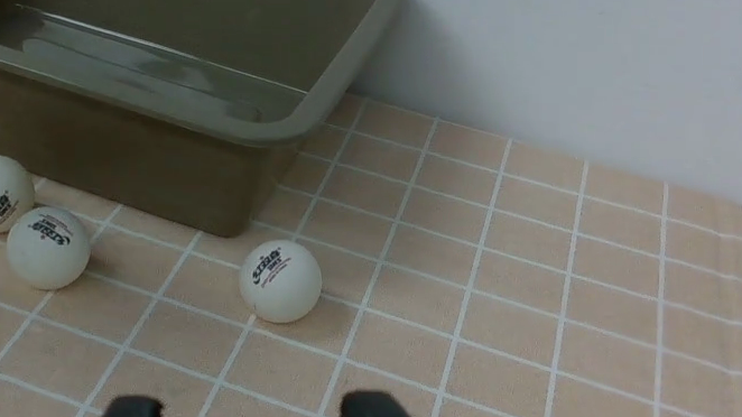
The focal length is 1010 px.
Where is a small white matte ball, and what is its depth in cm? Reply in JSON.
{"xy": [48, 246], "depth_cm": 47.5}
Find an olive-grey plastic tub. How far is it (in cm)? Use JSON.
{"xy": [83, 30], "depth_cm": 70.7}
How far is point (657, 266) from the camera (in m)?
0.569
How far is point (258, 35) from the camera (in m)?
0.668
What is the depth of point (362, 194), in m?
0.593
